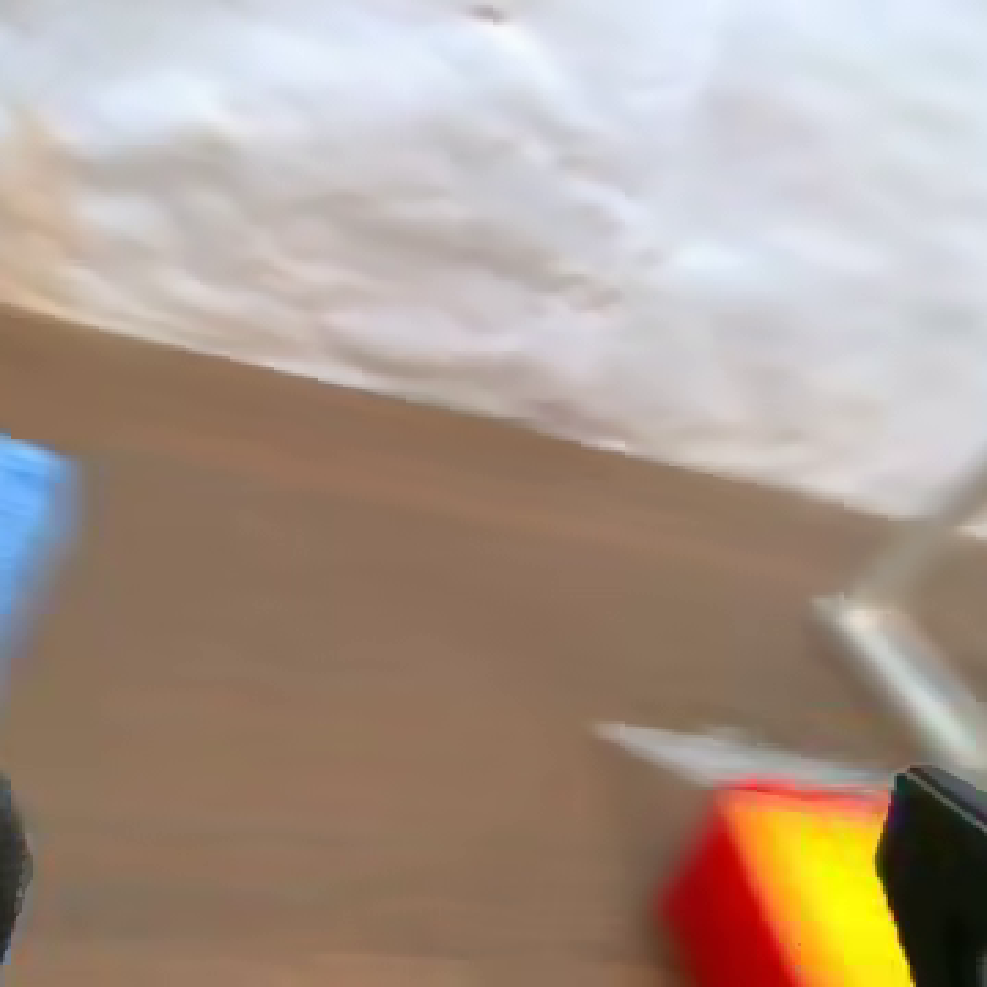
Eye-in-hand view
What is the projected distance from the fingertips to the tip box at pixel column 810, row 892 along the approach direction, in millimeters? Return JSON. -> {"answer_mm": 127}
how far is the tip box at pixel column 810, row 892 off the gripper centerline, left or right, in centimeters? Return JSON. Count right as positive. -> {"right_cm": 10.9}
